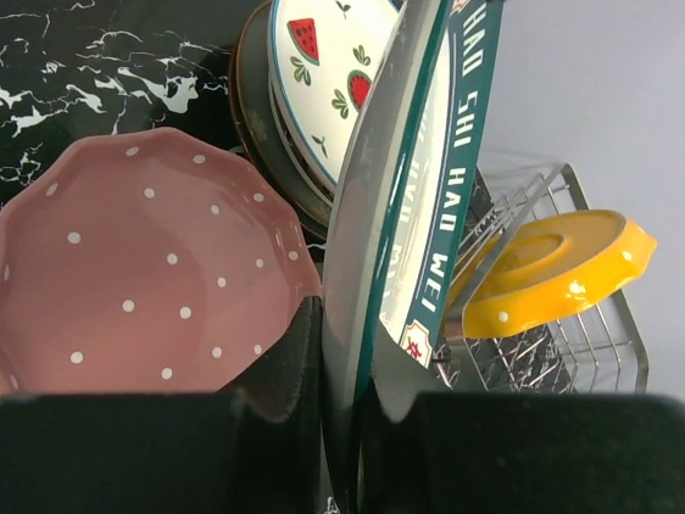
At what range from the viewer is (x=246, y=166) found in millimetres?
301

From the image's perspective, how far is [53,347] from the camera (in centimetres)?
21.8

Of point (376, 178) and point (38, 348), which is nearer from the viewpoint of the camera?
point (376, 178)

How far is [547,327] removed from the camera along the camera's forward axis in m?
0.711

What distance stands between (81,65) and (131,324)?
164 millimetres

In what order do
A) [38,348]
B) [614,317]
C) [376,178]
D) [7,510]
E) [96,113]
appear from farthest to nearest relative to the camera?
1. [614,317]
2. [96,113]
3. [38,348]
4. [376,178]
5. [7,510]

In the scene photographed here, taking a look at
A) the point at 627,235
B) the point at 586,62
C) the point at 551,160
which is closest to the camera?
the point at 627,235

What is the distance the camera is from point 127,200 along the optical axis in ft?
0.834

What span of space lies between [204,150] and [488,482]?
0.910 ft

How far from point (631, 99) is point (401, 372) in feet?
1.906

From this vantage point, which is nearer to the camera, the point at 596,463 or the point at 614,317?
the point at 596,463

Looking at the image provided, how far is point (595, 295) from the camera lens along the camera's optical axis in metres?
0.318

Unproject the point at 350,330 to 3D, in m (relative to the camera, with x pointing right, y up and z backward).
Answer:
(0.001, -0.014, -0.090)

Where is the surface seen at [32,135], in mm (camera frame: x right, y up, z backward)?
(-170, 66, -258)

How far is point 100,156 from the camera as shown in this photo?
0.779 ft

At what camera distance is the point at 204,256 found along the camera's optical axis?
0.285 m

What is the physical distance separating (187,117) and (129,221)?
11.2 cm

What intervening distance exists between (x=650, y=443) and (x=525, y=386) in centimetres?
64.1

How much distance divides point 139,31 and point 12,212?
0.181 m

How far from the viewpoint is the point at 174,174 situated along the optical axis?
27.7 cm

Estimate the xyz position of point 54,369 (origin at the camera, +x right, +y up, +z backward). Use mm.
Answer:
(-131, -51, -216)

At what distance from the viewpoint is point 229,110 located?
1.190ft
